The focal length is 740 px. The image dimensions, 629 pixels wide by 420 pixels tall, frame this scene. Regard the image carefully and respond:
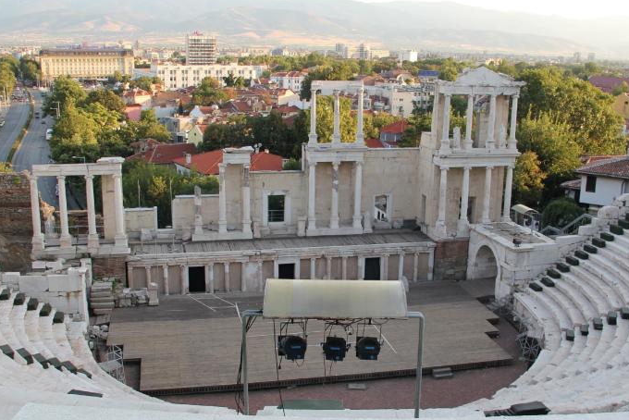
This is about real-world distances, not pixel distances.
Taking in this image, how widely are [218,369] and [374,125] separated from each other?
181 feet

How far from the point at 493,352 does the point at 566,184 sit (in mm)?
20971

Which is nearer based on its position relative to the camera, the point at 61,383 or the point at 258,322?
the point at 61,383

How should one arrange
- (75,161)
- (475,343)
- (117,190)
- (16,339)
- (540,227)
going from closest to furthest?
1. (16,339)
2. (475,343)
3. (117,190)
4. (540,227)
5. (75,161)

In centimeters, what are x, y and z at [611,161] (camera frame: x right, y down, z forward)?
(1550, -253, 3798)

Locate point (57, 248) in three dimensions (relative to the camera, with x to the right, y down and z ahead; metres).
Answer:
(-8.92, 1.34, 25.88)

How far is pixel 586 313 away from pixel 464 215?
8.65m

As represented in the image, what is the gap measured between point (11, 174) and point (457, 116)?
3027cm

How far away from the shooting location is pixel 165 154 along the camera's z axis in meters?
59.0

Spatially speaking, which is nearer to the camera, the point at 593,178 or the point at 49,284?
the point at 49,284

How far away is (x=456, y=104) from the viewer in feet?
228

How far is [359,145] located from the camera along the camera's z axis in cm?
2956

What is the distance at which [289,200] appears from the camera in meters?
29.7

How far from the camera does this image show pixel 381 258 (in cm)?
2828

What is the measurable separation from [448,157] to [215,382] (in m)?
14.2

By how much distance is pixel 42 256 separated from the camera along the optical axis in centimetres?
2565

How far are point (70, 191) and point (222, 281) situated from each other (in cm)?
3700

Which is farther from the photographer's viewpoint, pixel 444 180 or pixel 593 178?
pixel 593 178

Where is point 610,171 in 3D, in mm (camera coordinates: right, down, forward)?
(14865, -1934, 36641)

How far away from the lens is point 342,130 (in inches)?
2265

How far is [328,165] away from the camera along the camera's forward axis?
29.7 metres

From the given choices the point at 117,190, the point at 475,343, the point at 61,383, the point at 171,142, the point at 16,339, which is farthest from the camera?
the point at 171,142

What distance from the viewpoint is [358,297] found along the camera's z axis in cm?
858
